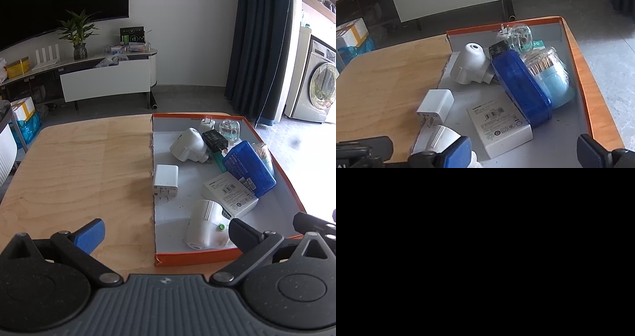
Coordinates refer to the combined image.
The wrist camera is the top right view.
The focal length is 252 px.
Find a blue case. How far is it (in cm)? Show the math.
Pixel: (523, 90)
Edge pixels: (499, 54), (546, 121)
Size in pixels = sqrt((546 - 499)**2 + (121 - 54)**2) = 82 px
Actual size ~ 9.6 cm
Distance = focal length * actual size / size in pixels = 252 * 9.6 / 82 = 29.5 cm
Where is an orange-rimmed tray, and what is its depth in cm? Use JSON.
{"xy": [568, 130], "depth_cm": 30.1}
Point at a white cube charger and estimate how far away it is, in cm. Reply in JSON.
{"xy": [435, 103], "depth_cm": 33.8}
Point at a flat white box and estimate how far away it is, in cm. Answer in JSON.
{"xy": [500, 123], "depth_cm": 29.3}
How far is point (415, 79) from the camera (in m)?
0.445
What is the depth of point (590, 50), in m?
1.127
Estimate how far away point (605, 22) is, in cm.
133.4
